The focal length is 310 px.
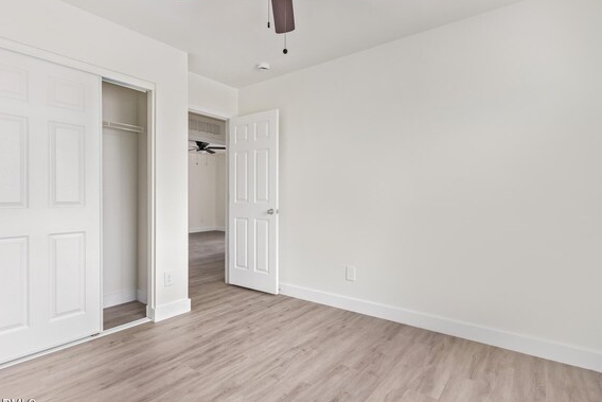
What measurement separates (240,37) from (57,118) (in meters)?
1.62

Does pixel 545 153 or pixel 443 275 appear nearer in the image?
pixel 545 153

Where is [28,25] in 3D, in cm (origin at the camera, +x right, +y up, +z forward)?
(-192, 123, 219)

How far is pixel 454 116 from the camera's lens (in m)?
2.63

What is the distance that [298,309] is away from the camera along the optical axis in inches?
129

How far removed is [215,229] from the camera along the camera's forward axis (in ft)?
32.5

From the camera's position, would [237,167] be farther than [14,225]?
Yes

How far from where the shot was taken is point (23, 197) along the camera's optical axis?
2.22 m

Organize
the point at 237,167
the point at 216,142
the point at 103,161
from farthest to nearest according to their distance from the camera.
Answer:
the point at 216,142 > the point at 237,167 > the point at 103,161

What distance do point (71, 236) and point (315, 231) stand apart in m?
2.23

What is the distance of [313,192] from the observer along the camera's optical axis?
11.6ft

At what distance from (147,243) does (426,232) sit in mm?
2622

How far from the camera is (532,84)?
7.57ft

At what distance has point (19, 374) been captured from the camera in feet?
6.69

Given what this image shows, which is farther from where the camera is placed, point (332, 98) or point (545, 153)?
point (332, 98)

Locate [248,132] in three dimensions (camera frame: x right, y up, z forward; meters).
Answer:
(-0.65, 0.85, 3.88)

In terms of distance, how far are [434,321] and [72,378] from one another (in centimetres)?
271

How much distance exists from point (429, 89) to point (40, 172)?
10.4ft

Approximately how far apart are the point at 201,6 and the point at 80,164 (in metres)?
1.57

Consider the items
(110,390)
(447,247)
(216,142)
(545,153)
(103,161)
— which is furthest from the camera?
(216,142)

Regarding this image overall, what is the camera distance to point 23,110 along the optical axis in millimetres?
2201

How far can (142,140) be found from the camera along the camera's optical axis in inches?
136

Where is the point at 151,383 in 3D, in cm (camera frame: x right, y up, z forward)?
(-93, -113, 196)
